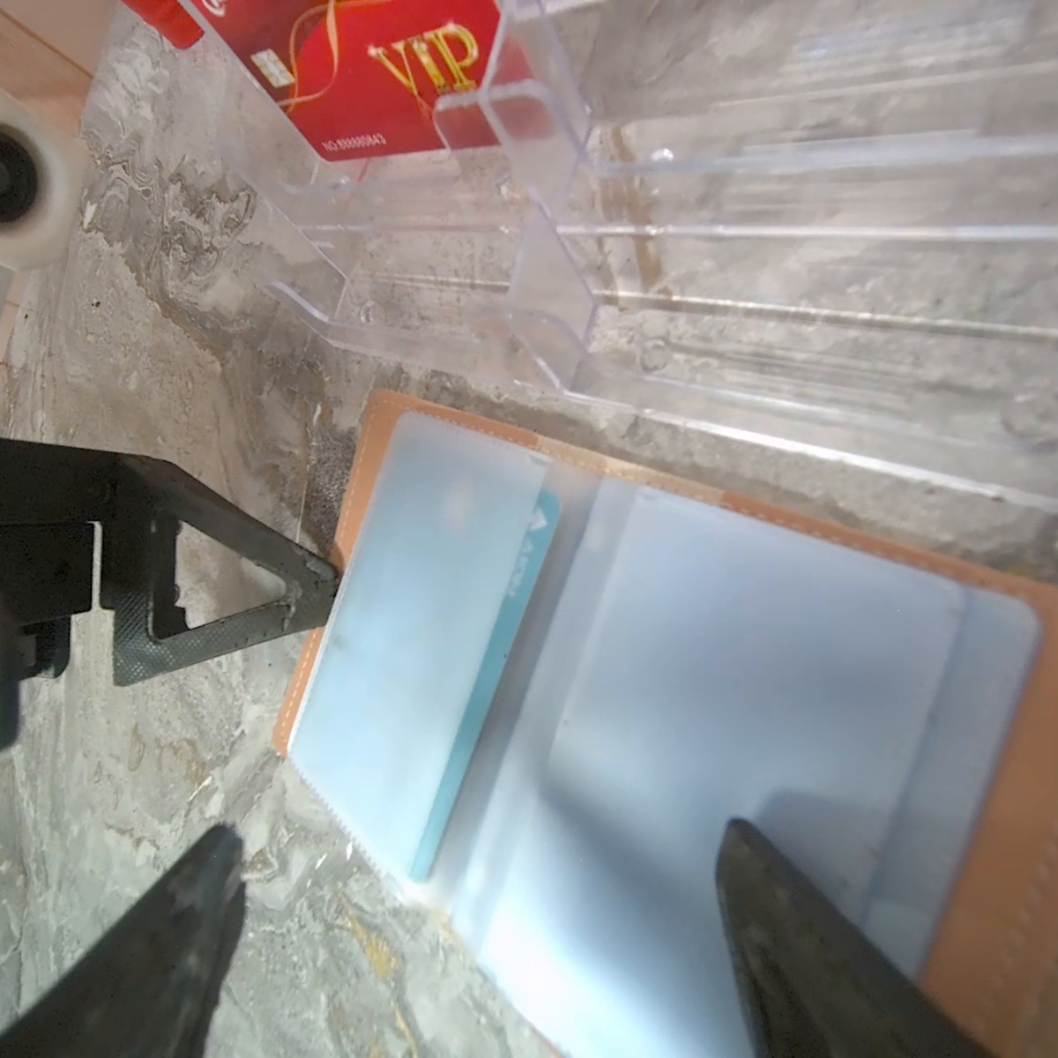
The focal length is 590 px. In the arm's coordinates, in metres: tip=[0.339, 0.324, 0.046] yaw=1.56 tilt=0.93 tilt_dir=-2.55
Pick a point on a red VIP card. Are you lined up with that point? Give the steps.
Red VIP card: at (355, 63)
Where the gripper would land, going straight down: (570, 830)
Error right in the image ≈ -0.025 m
Error up in the image ≈ 0.153 m
Image right, in the arm's axes = (cos(yaw), sin(yaw)) = (cos(1.56), sin(1.56)) = (0.011, 1.000)
Image up, in the arm's axes = (-sin(yaw), cos(yaw)) = (-1.000, 0.011)
Move = error right × image right + error up × image up = -0.025 × (0.011, 1.000) + 0.153 × (-1.000, 0.011) = (-0.153, -0.023) m
Goal = tip + move = (0.339, 0.324) + (-0.153, -0.023) = (0.186, 0.301) m
Distance to move = √((-0.153)² + (-0.023)²) = 0.155 m
Lined up (within 0.02 m)? 0.155 ≥ 0.02, so no
